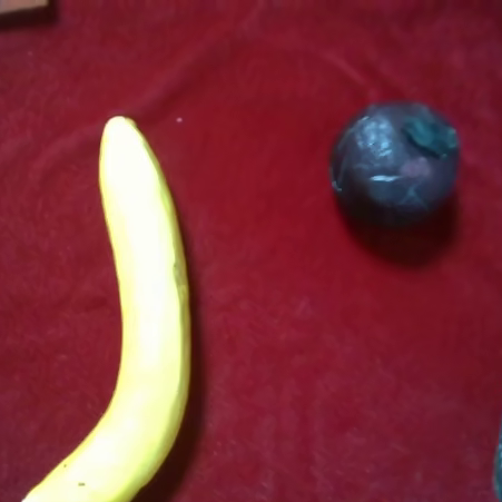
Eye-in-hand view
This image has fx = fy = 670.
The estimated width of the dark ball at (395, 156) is 5.5 cm.
